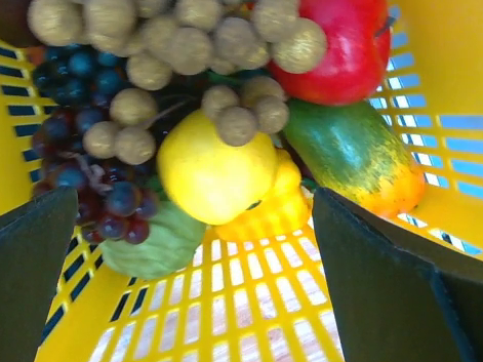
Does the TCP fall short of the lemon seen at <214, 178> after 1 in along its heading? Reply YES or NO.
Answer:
YES
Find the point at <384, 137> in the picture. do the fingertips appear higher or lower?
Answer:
lower
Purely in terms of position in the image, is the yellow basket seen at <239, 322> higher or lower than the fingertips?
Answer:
lower
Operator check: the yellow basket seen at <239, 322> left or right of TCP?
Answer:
right
